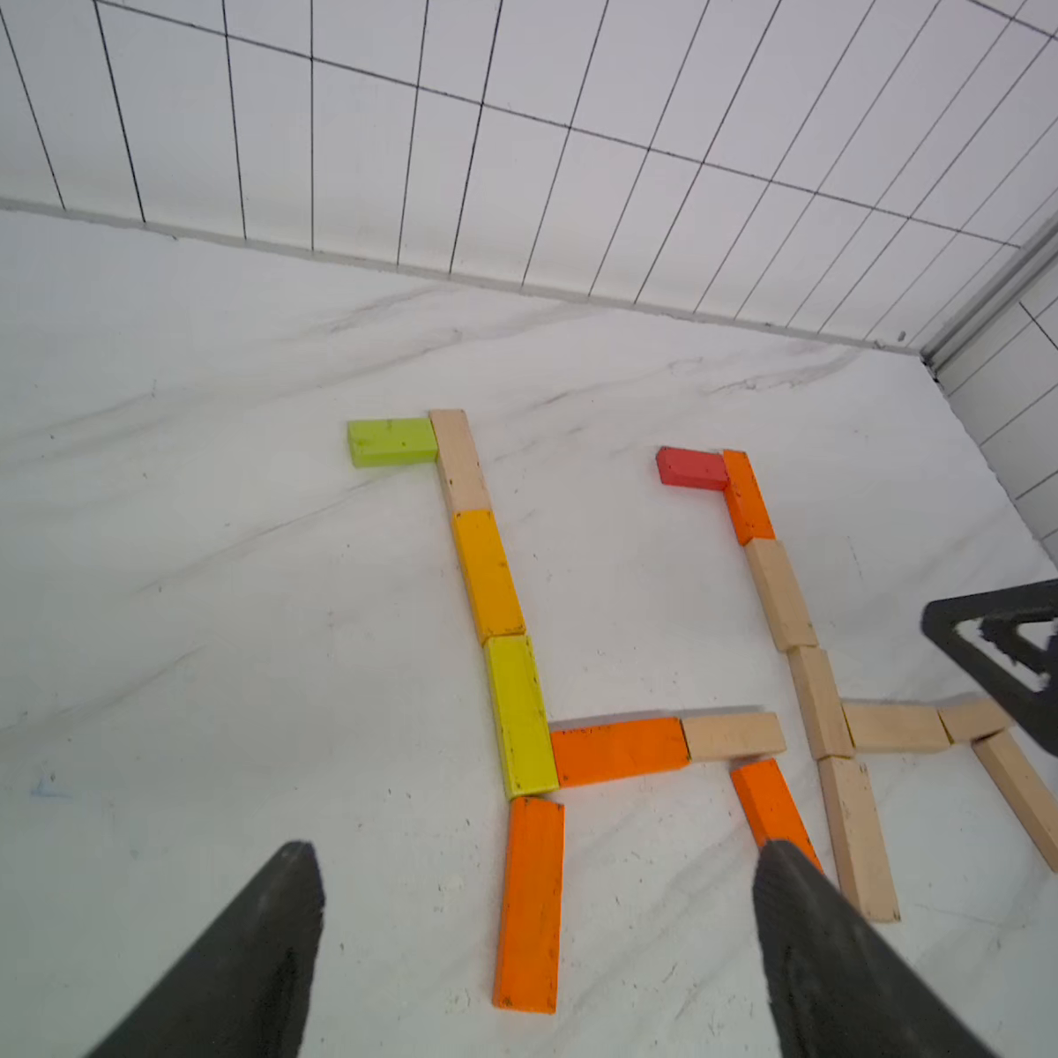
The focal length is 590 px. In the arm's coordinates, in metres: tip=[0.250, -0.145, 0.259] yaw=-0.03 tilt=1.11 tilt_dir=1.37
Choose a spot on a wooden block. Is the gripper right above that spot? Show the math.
Wooden block: pixel (528, 938)
Where the gripper would land: (361, 943)
Error right in the picture: about 0.079 m
Error up in the picture: about 0.002 m
Picture right, in the arm's axes = (cos(yaw), sin(yaw)) = (cos(-0.03), sin(-0.03)) = (1.000, -0.030)
Picture up, in the arm's axes = (-sin(yaw), cos(yaw)) = (0.030, 1.000)
Move = error right * picture right + error up * picture up = 0.079 * (1.000, -0.030) + 0.002 * (0.030, 1.000) = (0.079, 0.000) m
Goal = tip + move = (0.250, -0.145) + (0.079, 0.000) = (0.329, -0.145) m
Length of the move = sqrt(0.079^2 + 0.000^2) = 0.079 m
Lined up (within 0.02 m)? 0.079 >= 0.02, so no
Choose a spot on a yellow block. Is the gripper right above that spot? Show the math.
Yellow block: pixel (517, 696)
Where the gripper would land: (361, 943)
Error right in the picture: about 0.073 m
Error up in the picture: about 0.116 m
Picture right, in the arm's axes = (cos(yaw), sin(yaw)) = (cos(-0.03), sin(-0.03)) = (1.000, -0.030)
Picture up, in the arm's axes = (-sin(yaw), cos(yaw)) = (0.030, 1.000)
Move = error right * picture right + error up * picture up = 0.073 * (1.000, -0.030) + 0.116 * (0.030, 1.000) = (0.076, 0.114) m
Goal = tip + move = (0.250, -0.145) + (0.076, 0.114) = (0.326, -0.031) m
Length of the move = sqrt(0.076^2 + 0.114^2) = 0.137 m
Lined up (within 0.02 m)? 0.137 >= 0.02, so no
